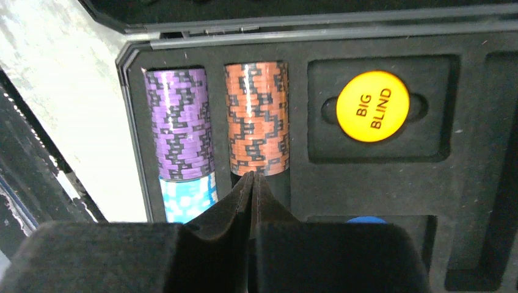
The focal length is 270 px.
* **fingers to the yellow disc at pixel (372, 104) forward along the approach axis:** 0.06 m
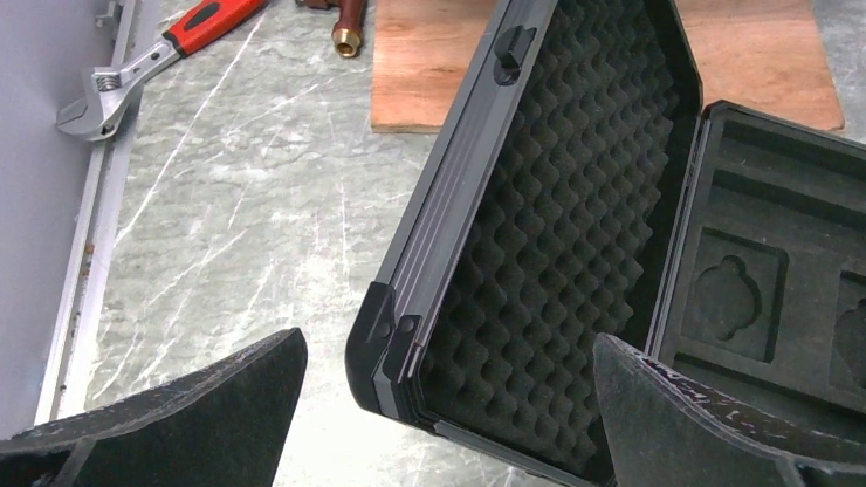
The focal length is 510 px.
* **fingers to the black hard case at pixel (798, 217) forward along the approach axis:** 0.22 m
